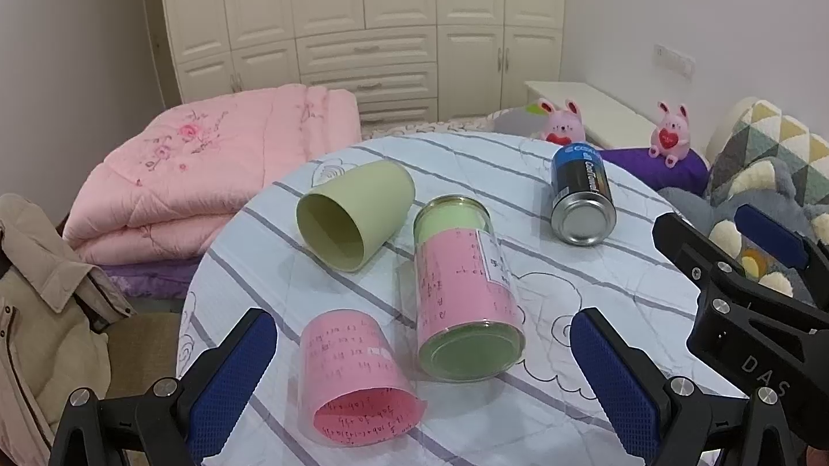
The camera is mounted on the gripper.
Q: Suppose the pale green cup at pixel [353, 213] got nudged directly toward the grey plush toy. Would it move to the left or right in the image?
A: right
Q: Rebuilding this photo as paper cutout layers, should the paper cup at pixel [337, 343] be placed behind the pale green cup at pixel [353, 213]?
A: no
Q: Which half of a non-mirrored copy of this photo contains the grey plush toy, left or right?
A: right
